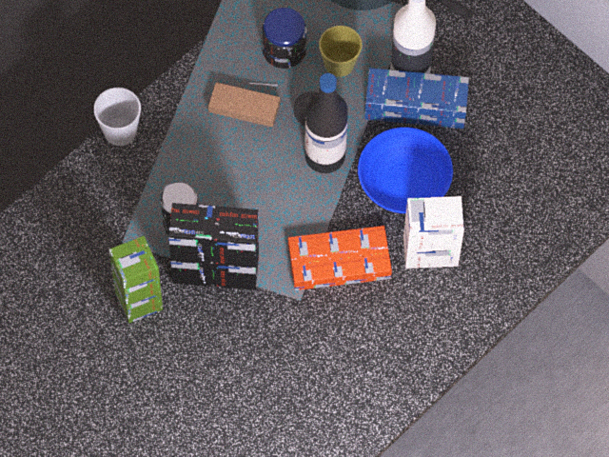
The actual distance between the jar at (x=284, y=38) and the bowl at (x=404, y=168) is close to 1.1 feet.
The box at (x=339, y=258) appears at a camera distance of 15.6 feet.
The bowl at (x=404, y=168) lies at roughly 16.0 feet from the camera.
Measured point to point, pixel (x=417, y=187) and the box at (x=339, y=258) are 0.7 feet apart.
The image puts the jar at (x=284, y=38) at a depth of 16.0 feet.
From where the picture was taken, pixel (x=361, y=407) is about 15.4 feet away.
